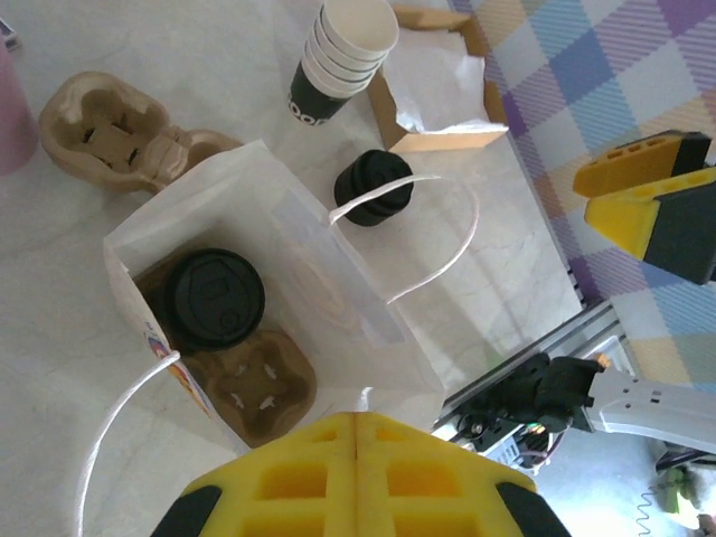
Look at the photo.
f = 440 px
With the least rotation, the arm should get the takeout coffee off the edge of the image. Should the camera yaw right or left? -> Right.
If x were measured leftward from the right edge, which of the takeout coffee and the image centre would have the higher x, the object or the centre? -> The object.
